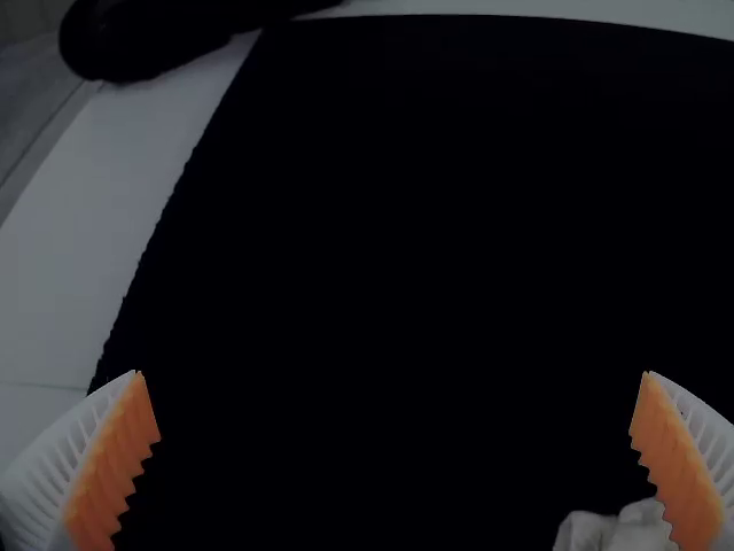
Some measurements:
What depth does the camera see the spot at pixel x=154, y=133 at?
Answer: 22.9 in.
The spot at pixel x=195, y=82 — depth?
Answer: 26.0 in.
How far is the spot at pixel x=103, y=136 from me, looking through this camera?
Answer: 23.3 in.
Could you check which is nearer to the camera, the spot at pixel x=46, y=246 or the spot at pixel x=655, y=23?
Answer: The spot at pixel x=46, y=246.
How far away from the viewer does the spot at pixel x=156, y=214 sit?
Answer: 19.2 in.
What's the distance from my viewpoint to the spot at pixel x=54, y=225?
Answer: 19.2 in.
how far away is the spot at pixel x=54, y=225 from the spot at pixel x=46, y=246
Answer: 1.1 in.
